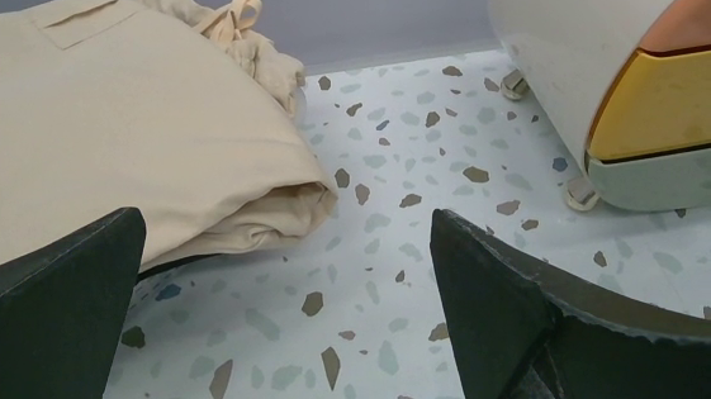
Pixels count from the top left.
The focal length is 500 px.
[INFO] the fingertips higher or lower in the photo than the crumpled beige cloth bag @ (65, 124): lower
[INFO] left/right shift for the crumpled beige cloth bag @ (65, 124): 0.14 m left
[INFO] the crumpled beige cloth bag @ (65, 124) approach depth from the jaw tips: 0.12 m
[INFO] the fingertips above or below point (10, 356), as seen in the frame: above
